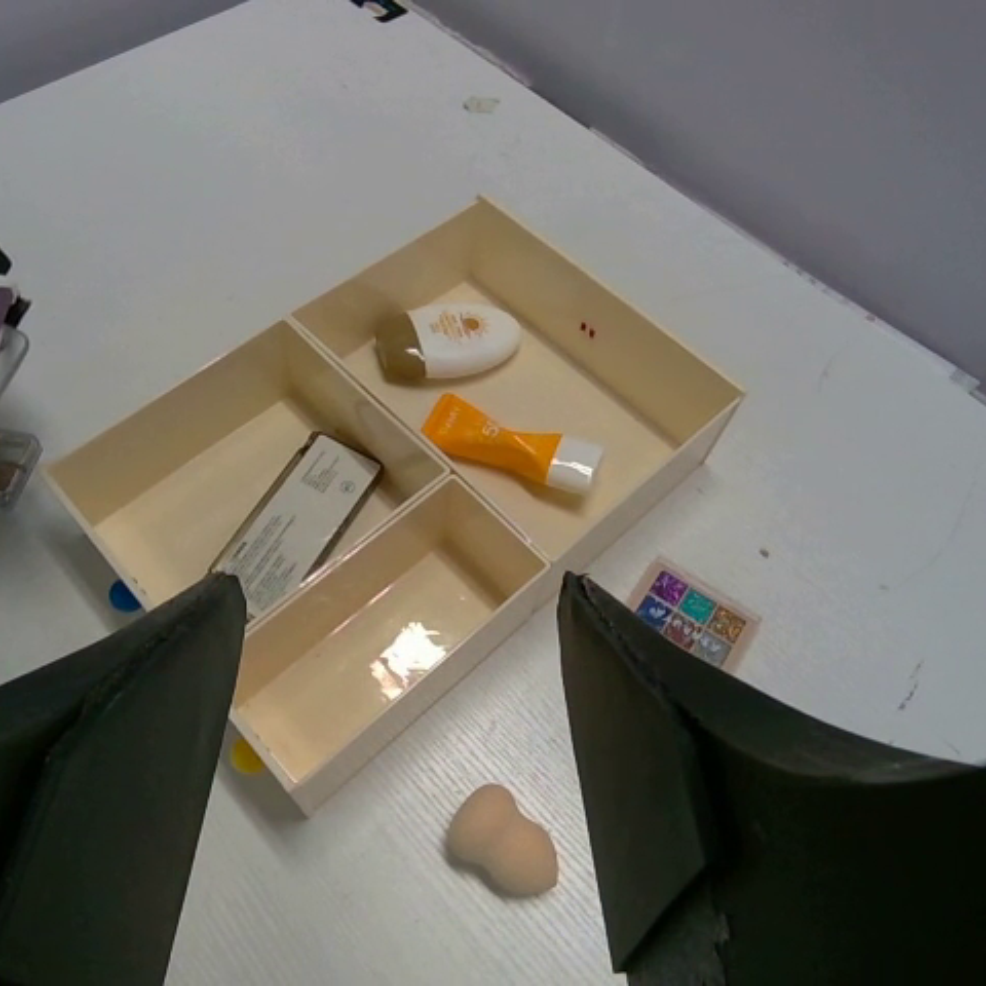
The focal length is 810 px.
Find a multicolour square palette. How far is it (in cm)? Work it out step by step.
Pixel: (676, 604)
Opposite edges: (639, 582), (744, 647)
Size in pixels = √((744 − 639)² + (647 − 582)²) = 123 px
Physical size ≈ 6.9 cm
Depth = focal length × physical size ÷ size in pixels = 810 × 6.9 ÷ 123 = 45.4 cm
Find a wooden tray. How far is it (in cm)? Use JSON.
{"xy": [459, 549], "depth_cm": 47.6}
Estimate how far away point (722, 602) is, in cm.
47.4
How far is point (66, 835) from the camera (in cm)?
8.0
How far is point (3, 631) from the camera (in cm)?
45.6
